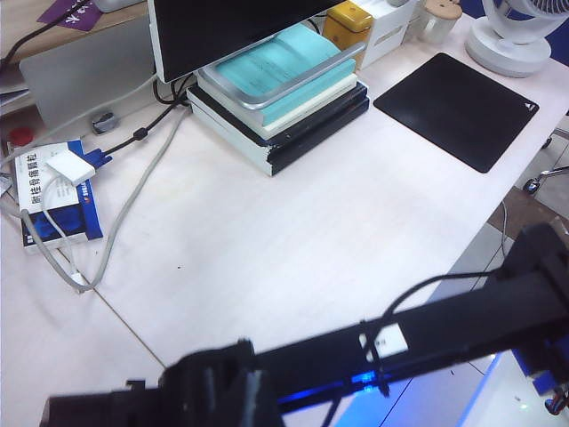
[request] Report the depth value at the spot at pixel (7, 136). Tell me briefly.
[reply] Approximately 26.2in.
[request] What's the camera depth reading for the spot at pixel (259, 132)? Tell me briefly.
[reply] Depth: 27.1in.
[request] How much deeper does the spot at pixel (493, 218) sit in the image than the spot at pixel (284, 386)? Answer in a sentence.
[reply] I'd say 66.6in.
